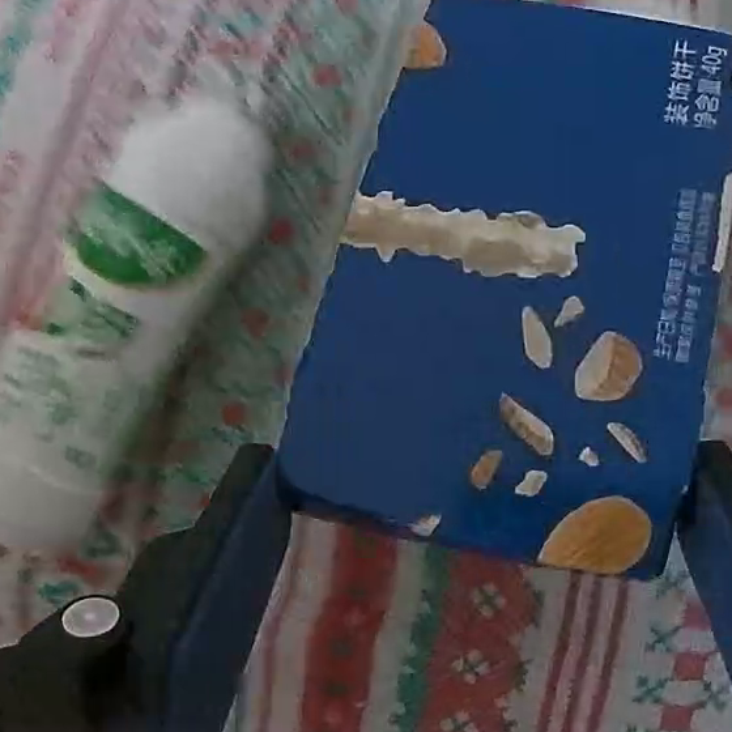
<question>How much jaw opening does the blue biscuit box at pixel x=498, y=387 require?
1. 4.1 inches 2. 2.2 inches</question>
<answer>2</answer>
